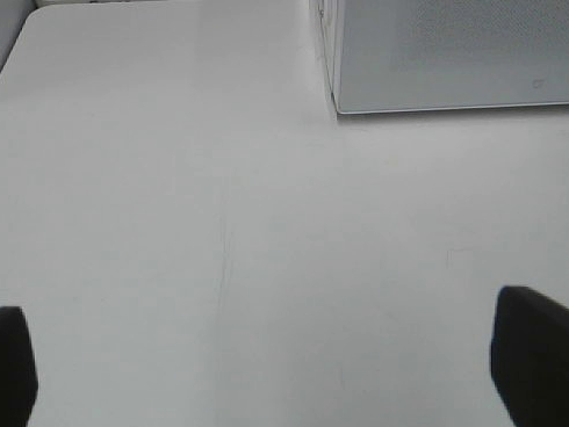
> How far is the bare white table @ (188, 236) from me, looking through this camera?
The bare white table @ (188, 236) sits about 47.1 cm away.
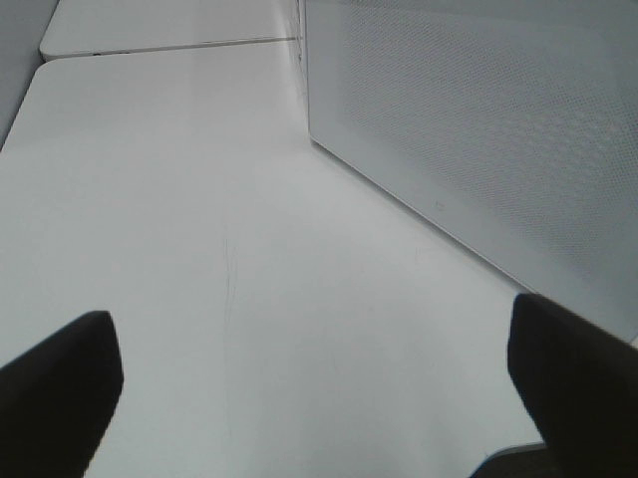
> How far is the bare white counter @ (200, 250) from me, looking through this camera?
The bare white counter @ (200, 250) sits about 45.2 cm away.
